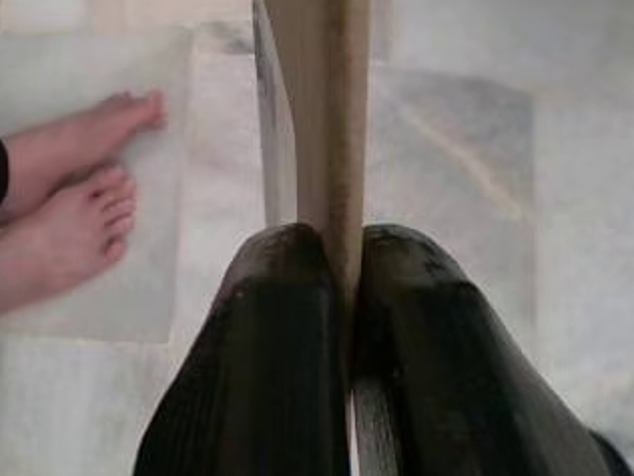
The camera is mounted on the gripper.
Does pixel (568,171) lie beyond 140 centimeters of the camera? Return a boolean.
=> False
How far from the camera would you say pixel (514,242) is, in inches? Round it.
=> 28 inches from the camera.
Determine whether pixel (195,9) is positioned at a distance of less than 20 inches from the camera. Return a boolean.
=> False
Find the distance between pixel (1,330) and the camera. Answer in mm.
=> The camera is 835 millimeters from pixel (1,330).
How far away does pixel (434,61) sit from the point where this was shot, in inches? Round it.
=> 30 inches or so.
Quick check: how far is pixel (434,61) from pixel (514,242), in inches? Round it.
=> approx 7 inches
